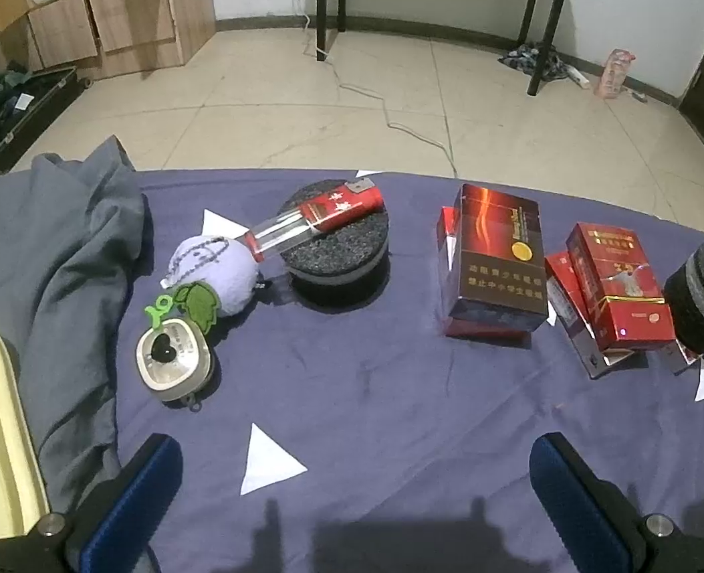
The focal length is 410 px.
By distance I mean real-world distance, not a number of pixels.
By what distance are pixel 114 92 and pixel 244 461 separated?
167.2cm

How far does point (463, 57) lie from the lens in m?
1.595

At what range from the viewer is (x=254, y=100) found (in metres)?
1.275

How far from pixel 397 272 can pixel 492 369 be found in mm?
91

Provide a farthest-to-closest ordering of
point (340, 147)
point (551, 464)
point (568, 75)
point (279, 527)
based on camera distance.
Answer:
point (568, 75) → point (340, 147) → point (279, 527) → point (551, 464)

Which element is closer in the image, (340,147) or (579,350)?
(579,350)

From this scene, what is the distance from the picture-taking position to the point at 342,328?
257 millimetres

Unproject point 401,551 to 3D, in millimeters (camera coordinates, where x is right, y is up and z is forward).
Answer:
(26, -141, 184)

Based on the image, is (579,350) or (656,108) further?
(656,108)

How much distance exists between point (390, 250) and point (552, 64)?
1855mm

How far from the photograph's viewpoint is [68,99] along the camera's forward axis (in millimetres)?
1221

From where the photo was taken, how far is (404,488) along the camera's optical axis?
20.3 centimetres

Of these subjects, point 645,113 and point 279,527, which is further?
point 645,113

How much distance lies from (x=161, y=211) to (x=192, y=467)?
0.201 metres

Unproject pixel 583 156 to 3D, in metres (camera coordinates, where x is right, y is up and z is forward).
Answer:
(0.832, 0.488, 1.257)

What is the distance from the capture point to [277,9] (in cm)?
159.6

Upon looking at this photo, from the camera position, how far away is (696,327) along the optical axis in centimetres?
20.8

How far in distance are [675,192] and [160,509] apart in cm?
181.3

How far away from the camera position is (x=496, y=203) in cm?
24.9

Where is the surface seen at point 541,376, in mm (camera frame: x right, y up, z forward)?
(122, -56, 237)

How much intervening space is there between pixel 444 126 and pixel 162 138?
905 mm

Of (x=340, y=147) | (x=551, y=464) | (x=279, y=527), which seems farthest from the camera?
(x=340, y=147)

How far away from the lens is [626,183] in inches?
47.23
